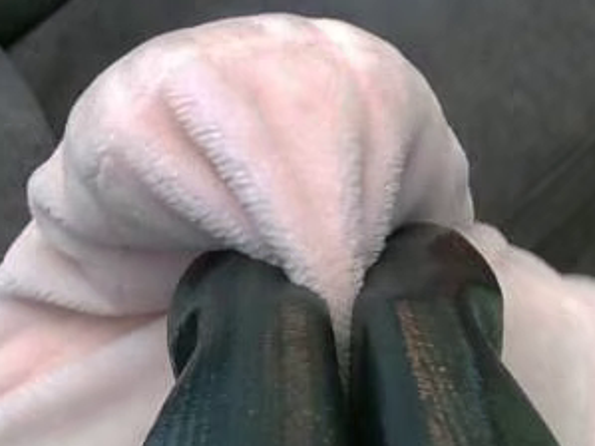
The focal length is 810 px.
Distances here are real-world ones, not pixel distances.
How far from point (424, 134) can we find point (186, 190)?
3.4 cm

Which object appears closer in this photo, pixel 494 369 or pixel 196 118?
pixel 494 369

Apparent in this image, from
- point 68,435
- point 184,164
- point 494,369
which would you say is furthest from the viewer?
point 68,435

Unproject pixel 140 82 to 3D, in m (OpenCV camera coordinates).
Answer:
(-0.019, -0.017, 0.095)

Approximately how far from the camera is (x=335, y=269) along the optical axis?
82 mm

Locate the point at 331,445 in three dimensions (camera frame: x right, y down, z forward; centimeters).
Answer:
(0.3, 1.7, 6.3)

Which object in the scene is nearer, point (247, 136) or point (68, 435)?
point (247, 136)

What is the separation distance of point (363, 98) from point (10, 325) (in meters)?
0.07

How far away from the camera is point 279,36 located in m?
0.10

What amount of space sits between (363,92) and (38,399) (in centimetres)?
7.0

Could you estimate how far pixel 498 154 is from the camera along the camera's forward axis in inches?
22.27

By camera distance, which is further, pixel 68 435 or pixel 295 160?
pixel 68 435

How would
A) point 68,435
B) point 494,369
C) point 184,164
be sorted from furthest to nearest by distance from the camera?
point 68,435
point 184,164
point 494,369

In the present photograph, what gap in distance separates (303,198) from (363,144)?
0.01m

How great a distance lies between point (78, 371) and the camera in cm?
12.4

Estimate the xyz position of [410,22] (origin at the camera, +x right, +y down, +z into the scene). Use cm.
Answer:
(8.4, -15.1, 60.8)

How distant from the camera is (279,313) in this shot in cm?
7.5

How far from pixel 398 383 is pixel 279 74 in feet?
0.14

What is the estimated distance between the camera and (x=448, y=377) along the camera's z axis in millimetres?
66

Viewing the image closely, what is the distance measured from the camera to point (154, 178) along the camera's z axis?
91mm

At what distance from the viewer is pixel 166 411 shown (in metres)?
0.07

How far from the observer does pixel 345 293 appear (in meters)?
0.08

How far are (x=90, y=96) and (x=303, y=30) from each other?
2.8 centimetres
